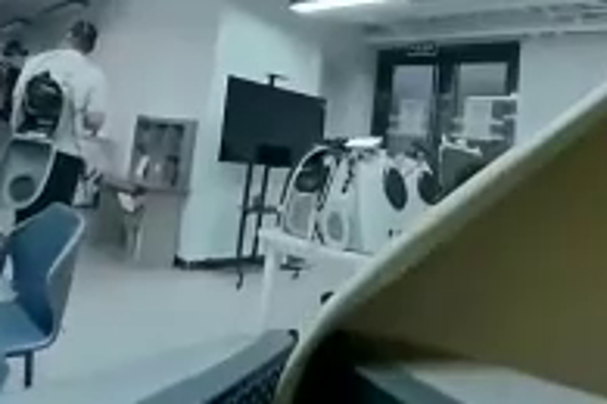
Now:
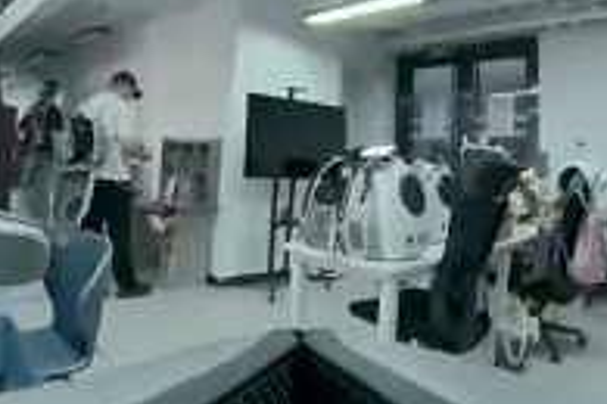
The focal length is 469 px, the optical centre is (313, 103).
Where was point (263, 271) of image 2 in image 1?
[231, 256]
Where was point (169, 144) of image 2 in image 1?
[143, 122]
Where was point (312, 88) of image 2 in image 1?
[293, 76]
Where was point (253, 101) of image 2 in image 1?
[233, 84]
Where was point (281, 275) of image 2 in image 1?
[251, 261]
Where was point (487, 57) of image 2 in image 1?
[468, 60]
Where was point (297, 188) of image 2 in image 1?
[272, 174]
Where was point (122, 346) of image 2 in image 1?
[88, 325]
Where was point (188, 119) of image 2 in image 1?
[164, 99]
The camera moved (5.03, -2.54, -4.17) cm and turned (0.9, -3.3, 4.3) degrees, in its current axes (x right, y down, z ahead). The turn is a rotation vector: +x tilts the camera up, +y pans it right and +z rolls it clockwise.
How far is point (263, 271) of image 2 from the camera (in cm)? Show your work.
Match in image 1: (231, 256)
Lens distortion: too large to triangulate
Depth by eye ≈ 412.5 cm
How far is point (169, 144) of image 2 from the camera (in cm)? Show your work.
Match in image 1: (143, 122)
Lens distortion: small
With the camera's turn undone = (143, 122) rotated by (-0.9, 3.3, -4.3) degrees = (175, 140)
Disparity in x = 175 - 169 = 6 px, too small to triangulate
Depth by eye ≈ 450.5 cm
